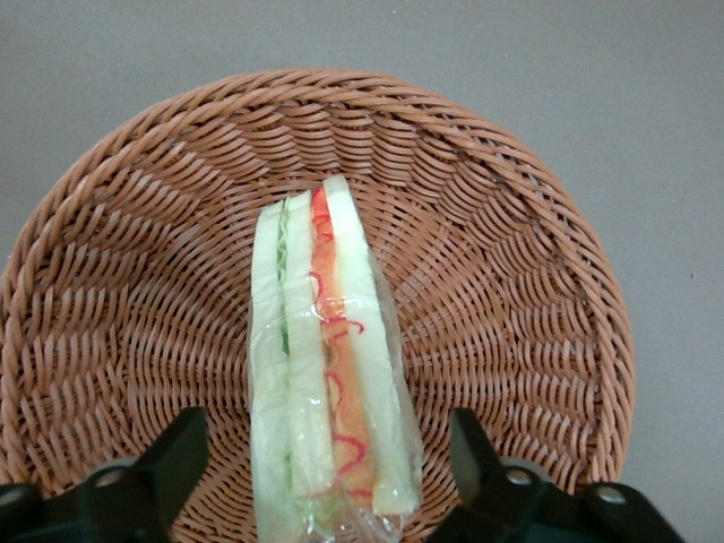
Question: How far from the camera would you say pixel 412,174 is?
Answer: About 219 millimetres.

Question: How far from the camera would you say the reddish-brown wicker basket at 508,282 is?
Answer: About 233 millimetres.

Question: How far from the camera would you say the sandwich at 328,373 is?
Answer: About 138 millimetres.

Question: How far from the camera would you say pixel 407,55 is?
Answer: About 238 millimetres.

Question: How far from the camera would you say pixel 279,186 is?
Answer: About 228 millimetres.

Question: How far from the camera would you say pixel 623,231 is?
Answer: About 251 millimetres.

